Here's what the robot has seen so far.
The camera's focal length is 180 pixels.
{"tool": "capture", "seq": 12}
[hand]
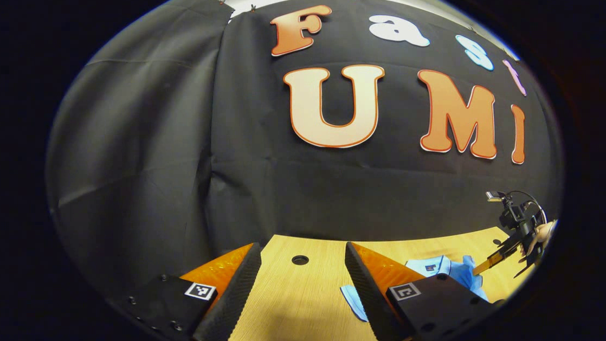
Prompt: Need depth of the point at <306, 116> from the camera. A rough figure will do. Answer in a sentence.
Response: It's roughly 22 inches from the lens.

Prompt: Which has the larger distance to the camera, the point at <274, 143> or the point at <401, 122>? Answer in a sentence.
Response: The point at <274, 143> sits farther back.

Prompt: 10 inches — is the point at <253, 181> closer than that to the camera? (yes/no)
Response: no

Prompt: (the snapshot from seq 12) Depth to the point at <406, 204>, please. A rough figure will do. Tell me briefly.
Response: 20 inches from the camera.

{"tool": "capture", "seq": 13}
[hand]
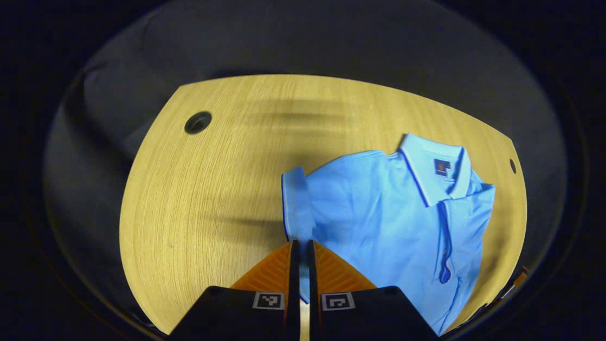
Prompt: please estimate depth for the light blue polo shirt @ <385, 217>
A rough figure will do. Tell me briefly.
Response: Approximately 8 inches.

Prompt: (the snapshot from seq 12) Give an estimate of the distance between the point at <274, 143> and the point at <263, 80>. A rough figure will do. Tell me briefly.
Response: Estimated: 12 inches.

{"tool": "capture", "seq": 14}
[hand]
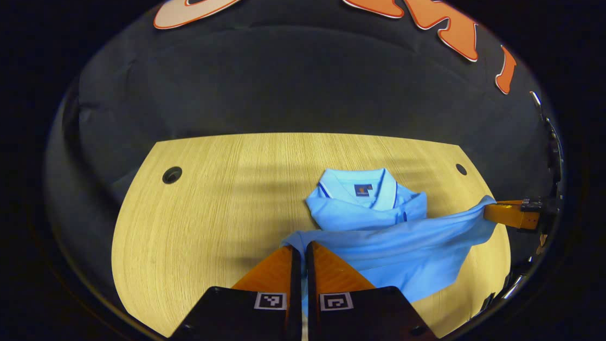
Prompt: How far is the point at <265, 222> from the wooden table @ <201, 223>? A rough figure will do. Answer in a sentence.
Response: My estimate is 5 inches.

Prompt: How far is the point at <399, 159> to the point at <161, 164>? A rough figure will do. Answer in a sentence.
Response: My estimate is 27 inches.

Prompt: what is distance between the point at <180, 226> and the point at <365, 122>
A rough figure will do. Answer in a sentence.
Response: My estimate is 21 inches.

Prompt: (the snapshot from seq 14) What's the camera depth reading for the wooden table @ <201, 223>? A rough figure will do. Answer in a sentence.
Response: I'd say 11 inches.

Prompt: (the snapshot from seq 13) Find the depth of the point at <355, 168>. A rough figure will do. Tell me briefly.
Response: Somewhere near 9 inches.

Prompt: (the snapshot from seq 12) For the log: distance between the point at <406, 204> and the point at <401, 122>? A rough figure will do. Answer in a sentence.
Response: My estimate is 12 inches.

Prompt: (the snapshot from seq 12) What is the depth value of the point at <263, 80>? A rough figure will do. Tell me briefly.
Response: Looks like 23 inches.

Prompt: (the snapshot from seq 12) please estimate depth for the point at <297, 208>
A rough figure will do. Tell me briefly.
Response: 25 inches from the camera.

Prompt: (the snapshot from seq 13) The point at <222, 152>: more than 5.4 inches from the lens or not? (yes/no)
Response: yes

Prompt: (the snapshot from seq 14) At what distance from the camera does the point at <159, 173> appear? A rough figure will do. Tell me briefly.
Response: 14 inches.

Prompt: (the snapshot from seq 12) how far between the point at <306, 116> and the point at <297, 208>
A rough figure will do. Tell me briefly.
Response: About 15 inches.

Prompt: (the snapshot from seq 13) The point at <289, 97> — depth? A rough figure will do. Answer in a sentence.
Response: The depth is 11 inches.

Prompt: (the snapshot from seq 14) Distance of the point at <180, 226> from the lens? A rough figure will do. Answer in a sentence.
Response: I'd estimate 10 inches.

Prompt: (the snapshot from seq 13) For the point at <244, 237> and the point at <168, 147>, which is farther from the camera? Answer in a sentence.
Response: The more distant is the point at <168, 147>.

